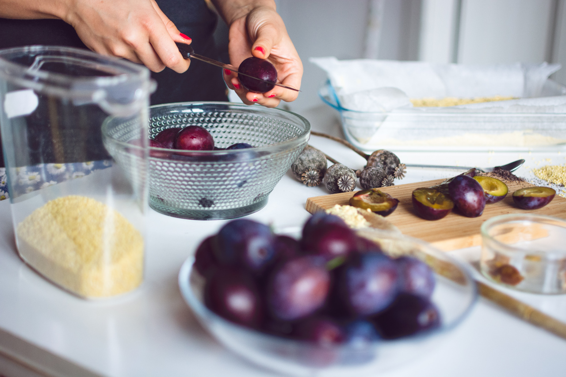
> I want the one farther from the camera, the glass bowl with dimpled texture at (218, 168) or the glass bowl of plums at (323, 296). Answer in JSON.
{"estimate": "glass bowl with dimpled texture"}
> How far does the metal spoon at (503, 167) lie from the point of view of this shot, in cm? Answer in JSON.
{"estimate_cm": 82.6}
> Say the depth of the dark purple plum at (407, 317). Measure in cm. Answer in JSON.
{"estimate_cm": 40.7}
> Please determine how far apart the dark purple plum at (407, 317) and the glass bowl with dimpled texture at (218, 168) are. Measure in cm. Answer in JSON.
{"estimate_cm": 26.2}
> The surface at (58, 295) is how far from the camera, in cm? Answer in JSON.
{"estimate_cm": 51.7}
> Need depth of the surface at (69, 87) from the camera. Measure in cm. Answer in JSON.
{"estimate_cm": 44.8}
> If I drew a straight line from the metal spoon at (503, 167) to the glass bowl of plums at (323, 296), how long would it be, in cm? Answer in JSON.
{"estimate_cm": 50.3}
